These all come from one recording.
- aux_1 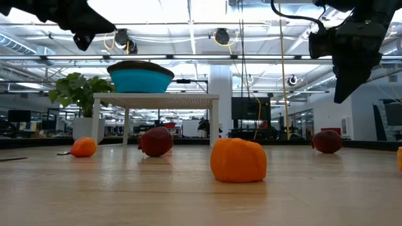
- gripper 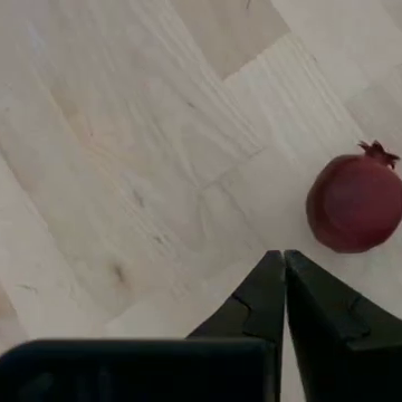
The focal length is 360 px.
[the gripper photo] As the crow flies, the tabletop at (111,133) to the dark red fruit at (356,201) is 6 inches.
